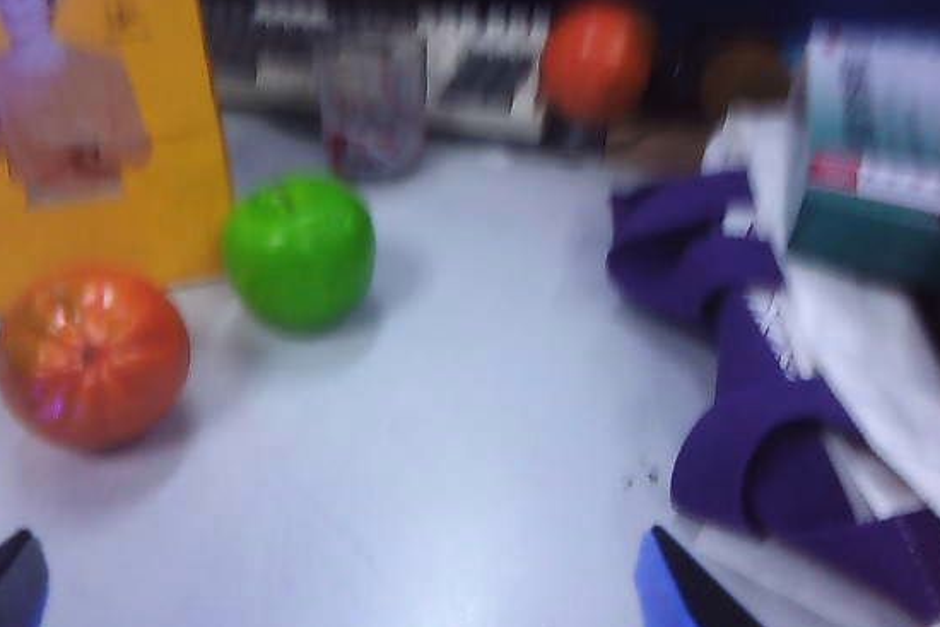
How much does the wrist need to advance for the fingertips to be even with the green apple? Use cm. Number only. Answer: 25.4
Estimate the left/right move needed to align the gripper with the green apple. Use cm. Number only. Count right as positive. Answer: -5.3
